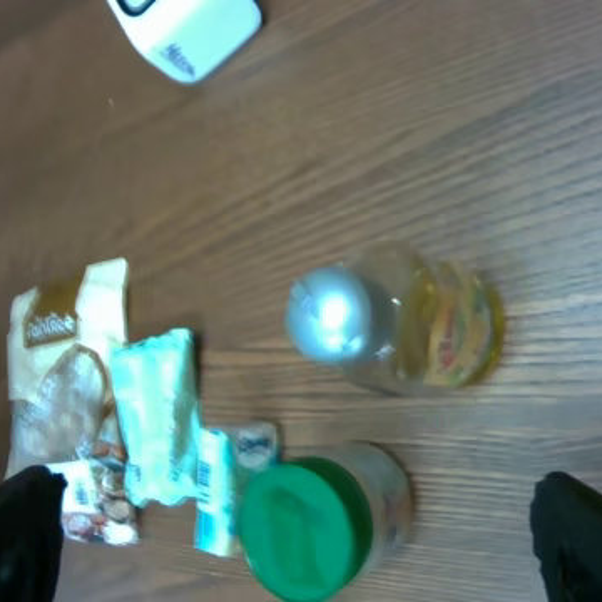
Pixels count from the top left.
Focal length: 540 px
(1) Along the direction of approach, how far does the white barcode scanner at <184, 32> lie ahead of the tips in centimetres?
Solution: 36.6
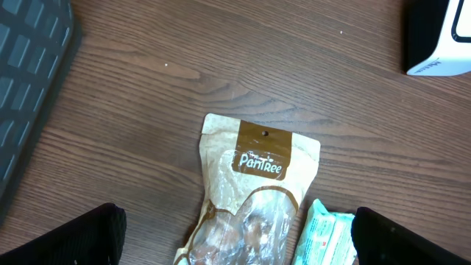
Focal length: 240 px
(2) Along the direction of approach, how far does the white barcode scanner at <438, 18> lie ahead of the tips in centimetres?
Solution: 23.6
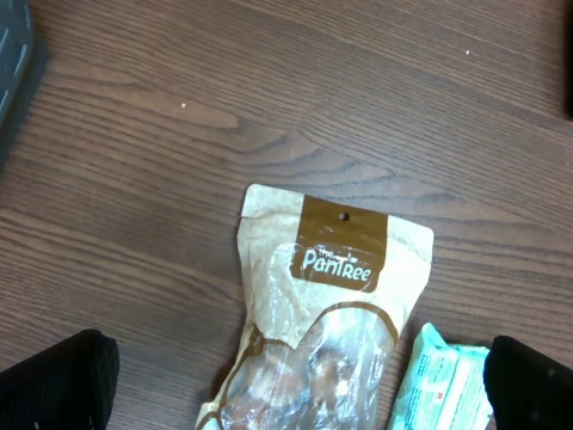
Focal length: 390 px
(3) Along the direction of approach, how far does the teal packet at <443, 404> lie ahead of the tips in centimetres?
Solution: 12.7
